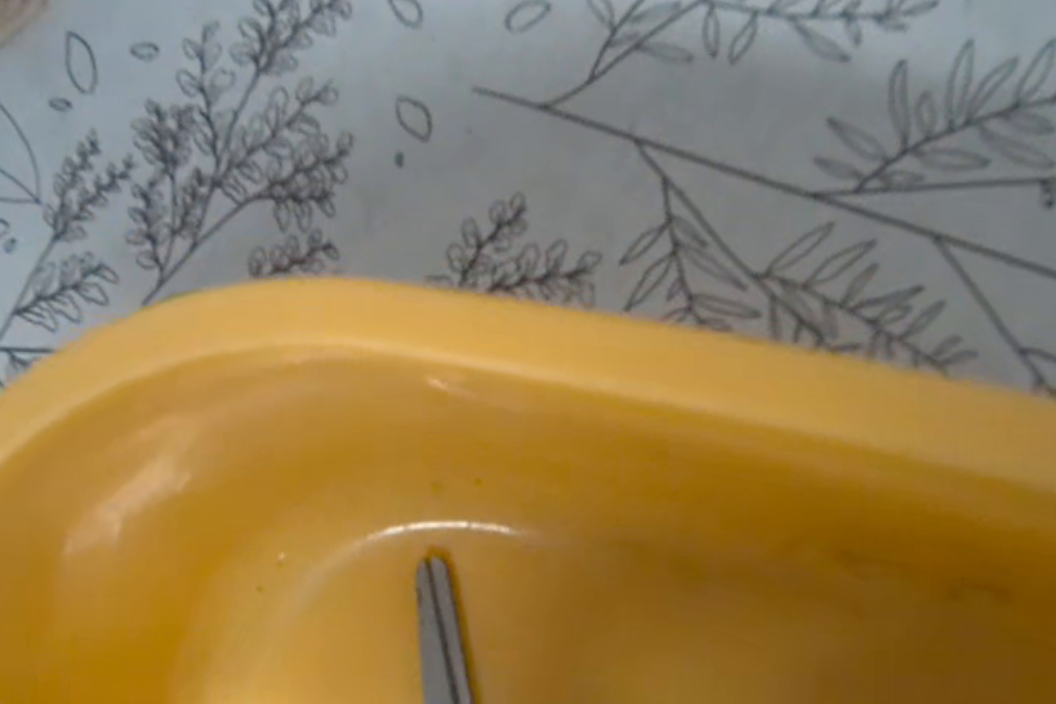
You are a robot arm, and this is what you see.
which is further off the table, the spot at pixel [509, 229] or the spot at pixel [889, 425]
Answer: It's the spot at pixel [889, 425].
